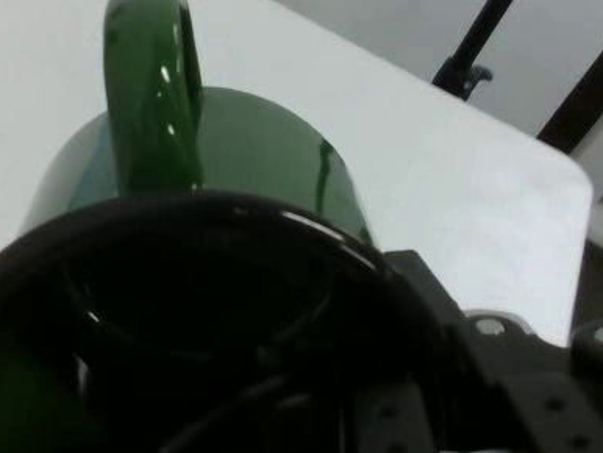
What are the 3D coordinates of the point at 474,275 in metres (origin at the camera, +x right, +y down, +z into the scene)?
(0.106, 0.030, 0.596)

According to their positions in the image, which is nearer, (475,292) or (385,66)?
(475,292)

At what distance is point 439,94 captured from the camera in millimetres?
718

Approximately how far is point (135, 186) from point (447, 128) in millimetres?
571

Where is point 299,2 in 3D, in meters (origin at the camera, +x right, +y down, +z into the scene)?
(-0.003, -0.277, 1.161)

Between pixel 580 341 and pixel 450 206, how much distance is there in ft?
1.597

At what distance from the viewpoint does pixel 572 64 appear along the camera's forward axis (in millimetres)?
1128

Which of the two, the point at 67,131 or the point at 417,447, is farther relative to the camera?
the point at 67,131

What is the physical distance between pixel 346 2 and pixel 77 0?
582mm

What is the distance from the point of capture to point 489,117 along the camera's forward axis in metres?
0.722

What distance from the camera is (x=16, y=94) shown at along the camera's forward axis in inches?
21.22

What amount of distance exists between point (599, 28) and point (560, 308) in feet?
1.909

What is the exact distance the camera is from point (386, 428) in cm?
12.1

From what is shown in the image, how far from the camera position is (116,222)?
5.16 inches

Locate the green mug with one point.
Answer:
[202, 227]

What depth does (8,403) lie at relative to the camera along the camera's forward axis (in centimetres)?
15.9

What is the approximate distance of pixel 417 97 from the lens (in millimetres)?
703

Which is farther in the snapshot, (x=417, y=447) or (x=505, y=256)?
(x=505, y=256)
